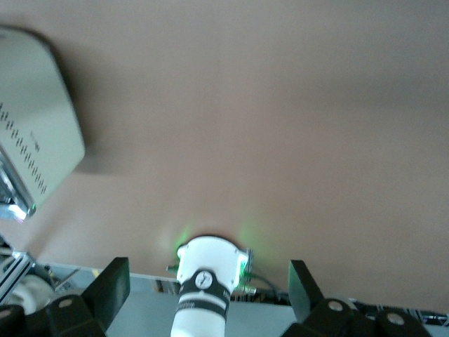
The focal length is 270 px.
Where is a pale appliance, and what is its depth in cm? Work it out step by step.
Pixel: (31, 134)
Opposite edges: (42, 42), (42, 203)
Size in pixels = 203 - 42 = 161 px
Real size ~ 25.2 cm
Distance = focal length * real size / size in pixels = 270 * 25.2 / 161 = 42.3 cm
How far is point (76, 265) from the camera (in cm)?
87.4
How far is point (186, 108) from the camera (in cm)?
47.4
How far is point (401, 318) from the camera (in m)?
0.094
